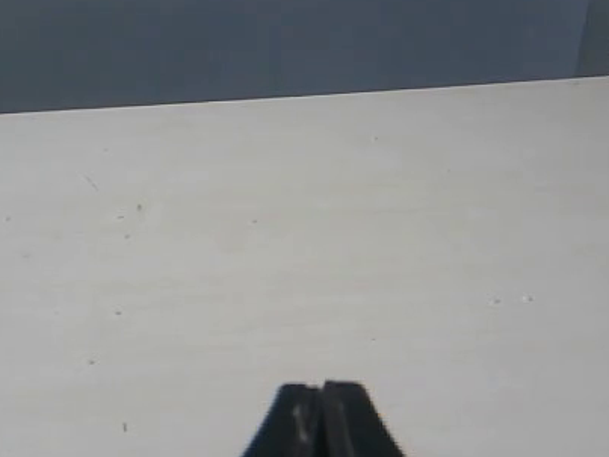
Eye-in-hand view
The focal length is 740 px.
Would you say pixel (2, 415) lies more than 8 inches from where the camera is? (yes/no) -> yes
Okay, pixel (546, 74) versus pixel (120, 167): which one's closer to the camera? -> Pixel (120, 167) is nearer the lens.
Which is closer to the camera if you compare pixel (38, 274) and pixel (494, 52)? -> Pixel (38, 274), I think.
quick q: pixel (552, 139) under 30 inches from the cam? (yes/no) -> yes
